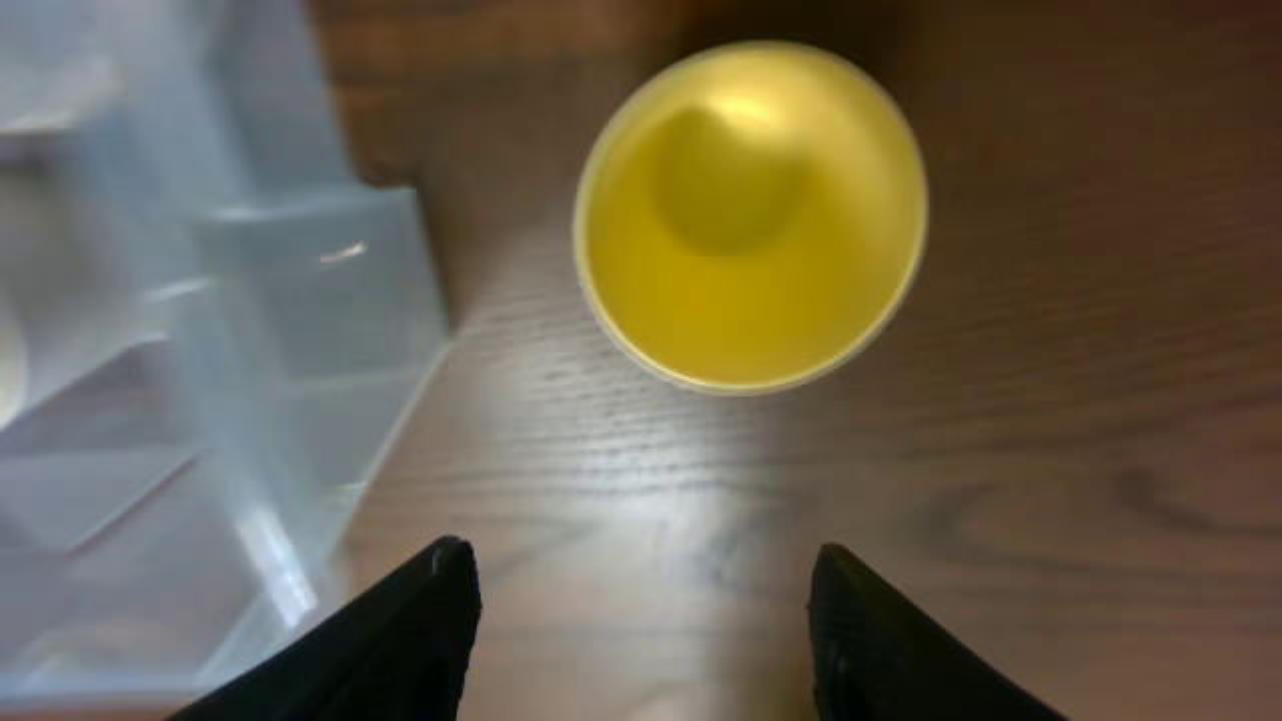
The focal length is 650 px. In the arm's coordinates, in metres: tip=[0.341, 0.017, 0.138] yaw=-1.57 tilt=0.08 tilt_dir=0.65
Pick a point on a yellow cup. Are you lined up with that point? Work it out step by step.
Yellow cup: pixel (750, 203)
Spot straight below the gripper: (658, 304)
Error right in the image ~ 0.030 m
Error up in the image ~ 0.037 m
Image right, in the arm's axes = (cos(yaw), sin(yaw)) = (cos(-1.57), sin(-1.57)) = (0.001, -1.000)
Image up, in the arm's axes = (-sin(yaw), cos(yaw)) = (1.000, 0.001)
Move = error right * image right + error up * image up = 0.030 * (0.001, -1.000) + 0.037 * (1.000, 0.001) = (0.037, -0.030) m
Target = tip + move = (0.341, 0.017) + (0.037, -0.030) = (0.378, -0.013) m
Length of the move = sqrt(0.037**2 + (-0.030)**2) = 0.048 m
Lined up (within 0.02 m)? 0.048 >= 0.02, so no
